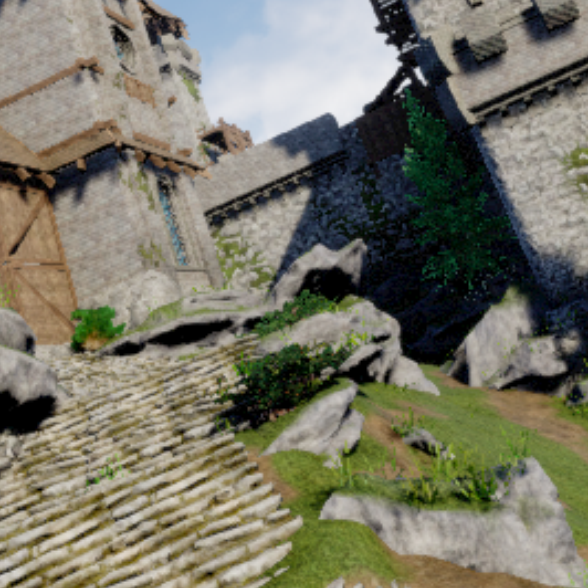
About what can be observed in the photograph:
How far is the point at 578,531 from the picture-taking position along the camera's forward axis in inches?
511

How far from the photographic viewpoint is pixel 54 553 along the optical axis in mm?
11355

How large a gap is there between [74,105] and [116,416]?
1628 centimetres

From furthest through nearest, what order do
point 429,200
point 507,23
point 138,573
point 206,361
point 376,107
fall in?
point 376,107, point 429,200, point 507,23, point 206,361, point 138,573

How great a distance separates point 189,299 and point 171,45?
52491 mm

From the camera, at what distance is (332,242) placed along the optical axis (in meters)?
42.4

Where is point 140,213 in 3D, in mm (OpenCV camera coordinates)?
(-5720, -3304, 28446)

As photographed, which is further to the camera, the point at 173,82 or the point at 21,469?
the point at 173,82

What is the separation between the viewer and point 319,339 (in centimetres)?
1782

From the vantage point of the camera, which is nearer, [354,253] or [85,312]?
[85,312]

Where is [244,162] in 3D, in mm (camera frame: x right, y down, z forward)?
(-2939, -8237, 43874)

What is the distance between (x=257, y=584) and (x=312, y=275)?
20.4m

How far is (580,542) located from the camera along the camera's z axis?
1268cm

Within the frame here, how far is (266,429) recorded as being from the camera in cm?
1437

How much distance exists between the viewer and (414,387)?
22.2m

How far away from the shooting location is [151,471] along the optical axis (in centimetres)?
1292

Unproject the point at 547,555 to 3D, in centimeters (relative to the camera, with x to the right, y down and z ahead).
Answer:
(368, 366, 1063)

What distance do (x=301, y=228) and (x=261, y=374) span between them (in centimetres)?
2909

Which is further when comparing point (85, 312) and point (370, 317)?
point (85, 312)

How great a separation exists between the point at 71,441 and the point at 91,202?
13657 mm

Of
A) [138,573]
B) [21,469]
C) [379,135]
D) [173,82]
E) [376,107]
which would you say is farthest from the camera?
[173,82]

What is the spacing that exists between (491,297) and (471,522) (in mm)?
26434

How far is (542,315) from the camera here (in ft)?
83.6
